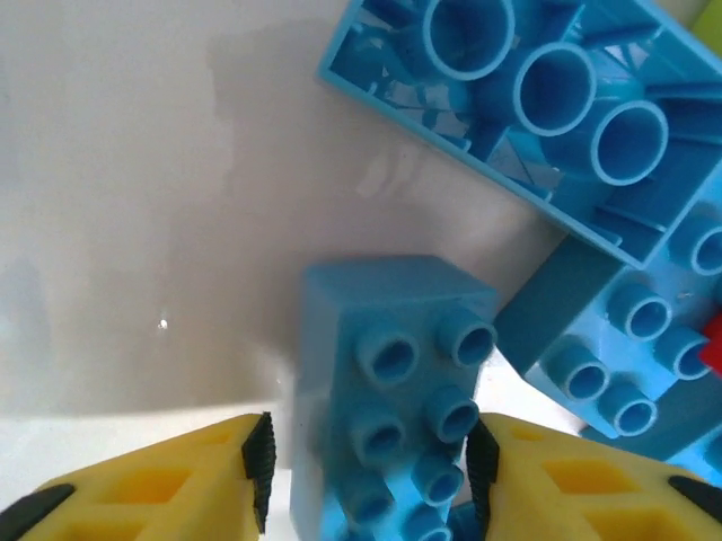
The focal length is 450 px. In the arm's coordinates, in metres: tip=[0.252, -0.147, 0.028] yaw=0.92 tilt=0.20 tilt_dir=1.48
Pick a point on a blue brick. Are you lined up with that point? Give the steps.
Blue brick: pixel (389, 384)
Going straight down, the gripper lands at: (368, 434)
Error right in the picture: about 0.000 m
Error up in the picture: about 0.024 m
Picture right, in the arm's axes = (cos(yaw), sin(yaw)) = (cos(0.92), sin(0.92)) = (0.606, 0.796)
Picture up, in the arm's axes = (-sin(yaw), cos(yaw)) = (-0.796, 0.606)
Move = error right * picture right + error up * picture up = 0.000 * (0.606, 0.796) + 0.024 * (-0.796, 0.606) = (-0.019, 0.015) m
Target = tip + move = (0.252, -0.147) + (-0.019, 0.015) = (0.233, -0.132) m
Distance to move = sqrt((-0.019)^2 + 0.015^2) = 0.024 m
Lined up (within 0.02 m)? 0.024 >= 0.02, so no
